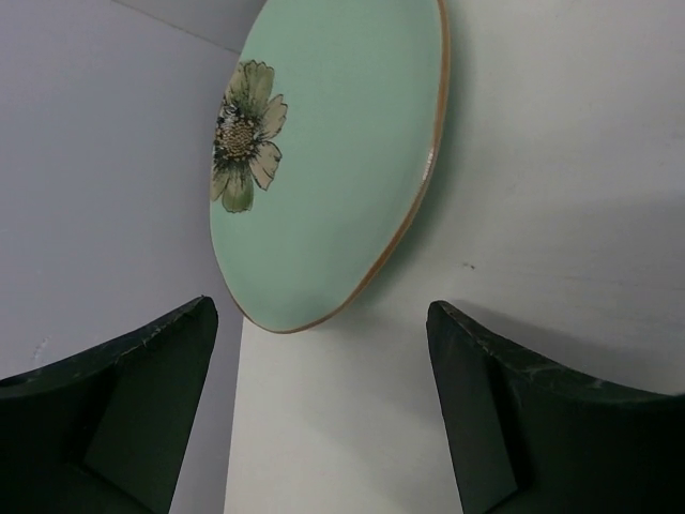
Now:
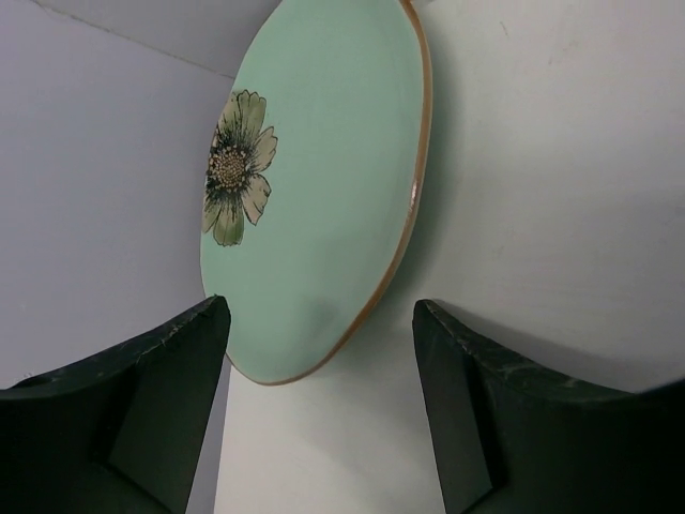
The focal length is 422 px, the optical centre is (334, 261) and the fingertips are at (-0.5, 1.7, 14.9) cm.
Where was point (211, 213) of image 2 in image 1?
[219, 182]
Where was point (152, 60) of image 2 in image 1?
[161, 33]
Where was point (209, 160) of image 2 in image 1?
[216, 130]
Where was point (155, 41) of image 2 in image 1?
[164, 14]
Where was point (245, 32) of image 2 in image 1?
[253, 7]
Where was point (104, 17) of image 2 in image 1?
out of view
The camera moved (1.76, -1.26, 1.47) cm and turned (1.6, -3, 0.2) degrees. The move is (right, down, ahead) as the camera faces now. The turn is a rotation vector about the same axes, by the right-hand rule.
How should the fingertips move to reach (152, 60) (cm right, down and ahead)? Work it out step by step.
Same point in image 1: (161, 33)
Lens distortion: small
With the camera's turn undone = (161, 33) rotated by (-1.6, 3, -0.2) degrees = (188, 53)
Parallax in x = 188 - 152 = 36 px
Pixels from centre = 188 - 334 = -146 px
Depth = (focal length × move right - pixels from centre × move ahead) / parallax = (422 × 1.76 - (-146) × 1.47) / 36 = (742.72 - (-214.62)) / 36 = 957.34 / 36 = 26.6 cm
Right of the camera ≈ -11.6 cm
Down from the camera ≈ -12.8 cm
Offset = (right, down, depth) - fingertips = (-11.6, -12.8, 26.6) - (-0.5, 1.7, 14.9) = (-11.1, -14.5, 11.7) cm
Would closing now pinch that exact spot? no
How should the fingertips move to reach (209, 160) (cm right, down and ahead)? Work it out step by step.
Same point in image 1: (216, 130)
Lens distortion: small
With the camera's turn undone = (216, 130) rotated by (-1.6, 3, -0.2) degrees = (240, 145)
Parallax in x = 240 - 209 = 31 px
Pixels from centre = 240 - 334 = -94 px
Depth = (focal length × move right - pixels from centre × move ahead) / parallax = (422 × 1.76 - (-94) × 1.47) / 31 = (742.72 - (-138.18)) / 31 = 880.9 / 31 = 28.4 cm
Right of the camera = (x - centre x) × depth / focal length = (209 - 334) × 28.4 / 422 = -8.4 cm
Down from the camera = (y - centre y) × depth / focal length = (160 - 261) × 28.4 / 422 = -6.8 cm
Offset = (right, down, depth) - fingertips = (-8.4, -6.8, 28.4) - (-0.5, 1.7, 14.9) = (-7.9, -8.5, 13.5) cm
Would closing now pinch that exact spot? no
